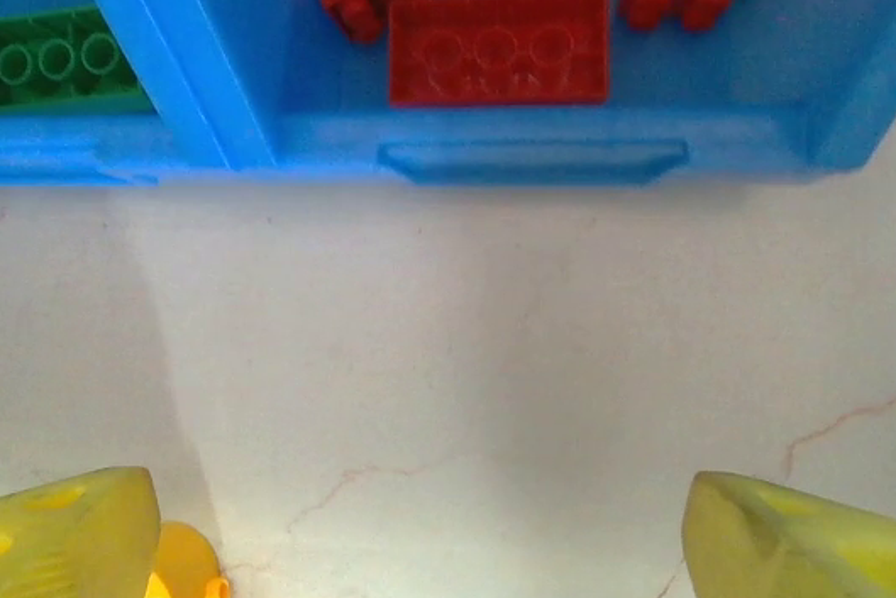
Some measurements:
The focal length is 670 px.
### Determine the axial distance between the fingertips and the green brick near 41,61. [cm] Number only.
15

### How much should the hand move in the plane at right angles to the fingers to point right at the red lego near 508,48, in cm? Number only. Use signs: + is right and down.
[3, -4]

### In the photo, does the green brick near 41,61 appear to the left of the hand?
Yes.

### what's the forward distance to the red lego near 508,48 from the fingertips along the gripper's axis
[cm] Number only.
13

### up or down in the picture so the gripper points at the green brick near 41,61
up

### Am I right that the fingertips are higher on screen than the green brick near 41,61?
No.

